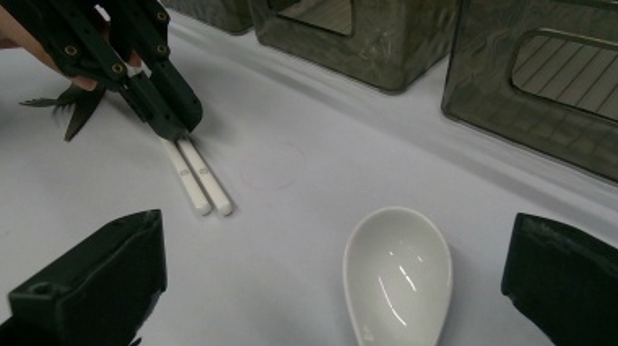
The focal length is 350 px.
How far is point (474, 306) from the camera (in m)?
0.141
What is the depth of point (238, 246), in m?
0.178
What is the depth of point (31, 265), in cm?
19.2
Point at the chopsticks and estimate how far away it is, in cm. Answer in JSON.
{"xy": [197, 179], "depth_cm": 21.4}
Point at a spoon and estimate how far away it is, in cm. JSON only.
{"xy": [396, 280], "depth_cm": 14.8}
